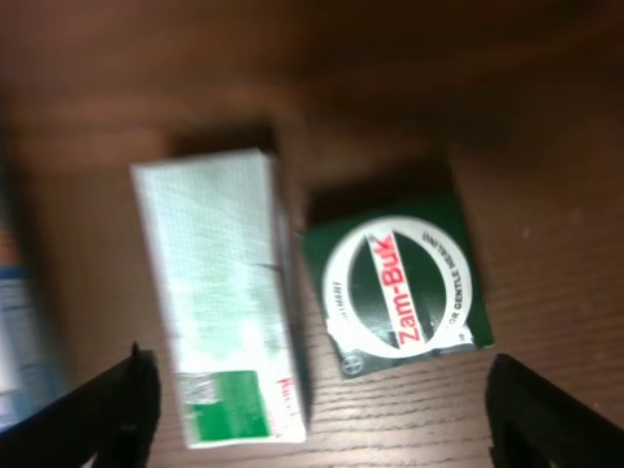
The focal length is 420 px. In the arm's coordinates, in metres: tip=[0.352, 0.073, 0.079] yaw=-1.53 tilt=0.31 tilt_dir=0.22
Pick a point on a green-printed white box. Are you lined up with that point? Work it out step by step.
Green-printed white box: pixel (209, 206)
Spot straight below the gripper: (333, 299)
Error right in the image ≈ -0.047 m
Error up in the image ≈ 0.036 m
Image right, in the arm's axes = (cos(yaw), sin(yaw)) = (cos(-1.53), sin(-1.53)) = (0.041, -0.999)
Image up, in the arm's axes = (-sin(yaw), cos(yaw)) = (0.999, 0.041)
Move = error right × image right + error up × image up = -0.047 × (0.041, -0.999) + 0.036 × (0.999, 0.041) = (0.034, 0.048) m
Target = tip + move = (0.352, 0.073) + (0.034, 0.048) = (0.386, 0.121) m
Distance to move = √(0.034² + 0.048²) = 0.059 m
Lined up (within 0.02 m)? 0.059 ≥ 0.02, so no
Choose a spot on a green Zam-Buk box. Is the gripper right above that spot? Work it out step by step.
Green Zam-Buk box: pixel (388, 255)
Spot straight below the gripper: (333, 299)
Error right in the image ≈ 0.021 m
Error up in the image ≈ 0.018 m
Image right, in the arm's axes = (cos(yaw), sin(yaw)) = (cos(-1.53), sin(-1.53)) = (0.041, -0.999)
Image up, in the arm's axes = (-sin(yaw), cos(yaw)) = (0.999, 0.041)
Move = error right × image right + error up × image up = 0.021 × (0.041, -0.999) + 0.018 × (0.999, 0.041) = (0.019, -0.020) m
Target = tip + move = (0.352, 0.073) + (0.019, -0.020) = (0.371, 0.053) m
Distance to move = √(0.019² + (-0.020)²) = 0.028 m
Lined up (within 0.02 m)? 0.028 ≥ 0.02, so no
